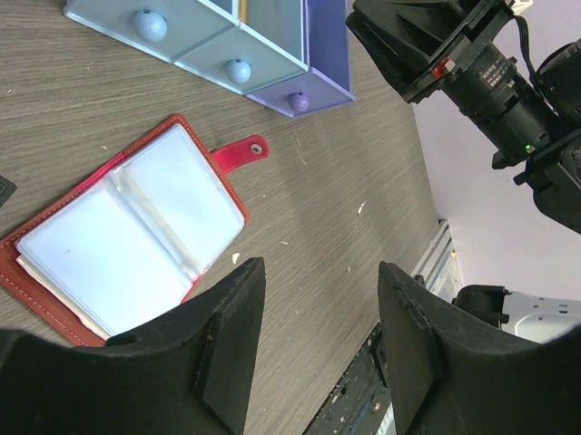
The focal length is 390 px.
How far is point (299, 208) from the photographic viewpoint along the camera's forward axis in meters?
0.41

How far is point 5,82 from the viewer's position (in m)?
0.22

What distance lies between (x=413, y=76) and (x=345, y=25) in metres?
0.10

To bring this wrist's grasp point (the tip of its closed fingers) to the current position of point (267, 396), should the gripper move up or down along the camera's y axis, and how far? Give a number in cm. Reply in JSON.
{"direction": "down", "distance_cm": 14.1}

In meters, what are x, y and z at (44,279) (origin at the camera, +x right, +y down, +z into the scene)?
(-0.129, 0.033, 0.218)

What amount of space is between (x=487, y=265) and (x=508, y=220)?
0.367 ft

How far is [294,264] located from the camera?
398mm

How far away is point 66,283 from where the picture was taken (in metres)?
0.23

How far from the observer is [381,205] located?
0.57 m

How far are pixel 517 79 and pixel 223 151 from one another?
259 millimetres

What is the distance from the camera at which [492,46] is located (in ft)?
1.04

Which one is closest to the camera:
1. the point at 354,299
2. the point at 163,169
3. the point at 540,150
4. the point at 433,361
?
the point at 433,361

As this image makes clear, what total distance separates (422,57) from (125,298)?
276 millimetres

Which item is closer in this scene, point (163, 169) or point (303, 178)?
point (163, 169)

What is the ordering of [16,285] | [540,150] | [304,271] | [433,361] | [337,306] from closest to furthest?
[433,361] → [16,285] → [540,150] → [304,271] → [337,306]

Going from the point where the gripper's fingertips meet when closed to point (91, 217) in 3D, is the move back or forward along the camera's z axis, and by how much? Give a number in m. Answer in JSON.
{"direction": "forward", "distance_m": 0.091}

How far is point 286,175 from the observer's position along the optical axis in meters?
0.40

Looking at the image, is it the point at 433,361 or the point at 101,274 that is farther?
the point at 101,274

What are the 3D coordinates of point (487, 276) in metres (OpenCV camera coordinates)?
(0.414, 0.125, 0.788)

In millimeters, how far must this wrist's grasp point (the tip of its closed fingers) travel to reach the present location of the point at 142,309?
156

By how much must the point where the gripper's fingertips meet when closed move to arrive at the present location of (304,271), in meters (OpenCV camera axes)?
(0.005, 0.037, 0.260)

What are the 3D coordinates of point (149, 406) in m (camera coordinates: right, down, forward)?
(-0.020, 0.027, 0.058)

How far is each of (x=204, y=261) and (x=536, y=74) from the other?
311 millimetres

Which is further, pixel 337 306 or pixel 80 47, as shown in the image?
pixel 337 306

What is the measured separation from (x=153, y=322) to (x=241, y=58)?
0.838 feet

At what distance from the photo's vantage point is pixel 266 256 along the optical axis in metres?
0.37

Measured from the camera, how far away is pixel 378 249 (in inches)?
21.38
